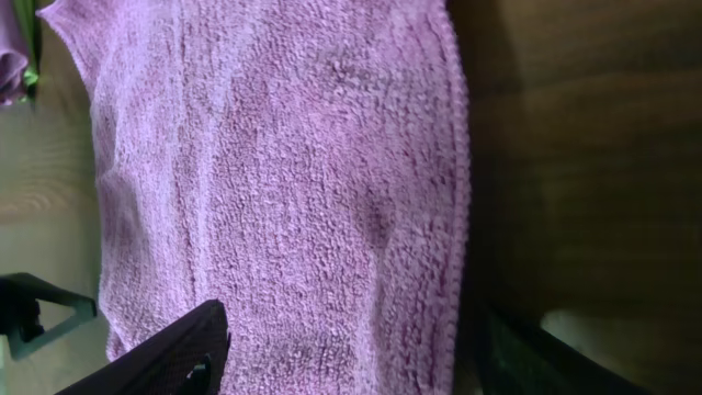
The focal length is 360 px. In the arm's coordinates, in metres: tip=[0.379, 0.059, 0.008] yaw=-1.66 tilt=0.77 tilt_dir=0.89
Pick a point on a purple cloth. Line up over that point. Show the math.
Purple cloth: at (279, 111)
Where the gripper would land: (376, 312)
Offset right in the picture ~ -0.052 m
Offset up in the picture ~ 0.067 m
Picture right, in the arm's axes = (cos(yaw), sin(yaw)) = (cos(-1.66), sin(-1.66)) = (-0.089, -0.996)
Picture up, in the arm's axes = (-sin(yaw), cos(yaw)) = (0.996, -0.089)
Move = offset right * picture right + offset up * picture up = -0.052 * (-0.089, -0.996) + 0.067 * (0.996, -0.089) = (0.071, 0.046) m
Target = tip + move = (0.379, 0.059) + (0.071, 0.046) = (0.450, 0.105) m
Length of the move = sqrt(0.071**2 + 0.046**2) = 0.085 m
Lined up already (within 0.02 m)? 0.085 >= 0.02, so no
